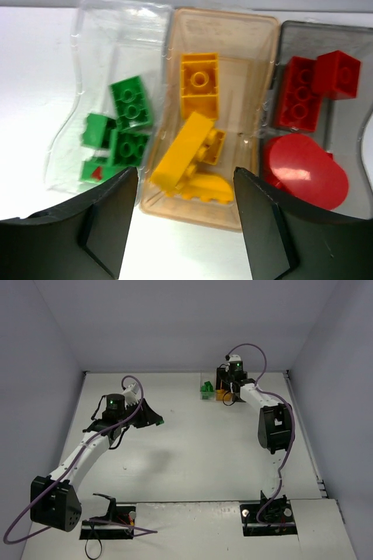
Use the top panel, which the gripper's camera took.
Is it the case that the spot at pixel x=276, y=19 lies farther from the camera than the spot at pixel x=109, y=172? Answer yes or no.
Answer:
no
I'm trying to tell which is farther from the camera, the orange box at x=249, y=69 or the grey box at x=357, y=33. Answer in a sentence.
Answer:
When the orange box at x=249, y=69 and the grey box at x=357, y=33 are compared by camera distance, the farther is the orange box.
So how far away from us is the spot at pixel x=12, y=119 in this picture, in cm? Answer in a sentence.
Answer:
The spot at pixel x=12, y=119 appears at a camera distance of 25.6 cm.
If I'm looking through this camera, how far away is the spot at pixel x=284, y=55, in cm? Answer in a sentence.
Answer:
The spot at pixel x=284, y=55 lies at roughly 20.7 cm from the camera.
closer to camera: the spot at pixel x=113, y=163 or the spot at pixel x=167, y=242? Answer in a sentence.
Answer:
Of the two, the spot at pixel x=113, y=163 and the spot at pixel x=167, y=242, the one nearest the camera is the spot at pixel x=113, y=163.
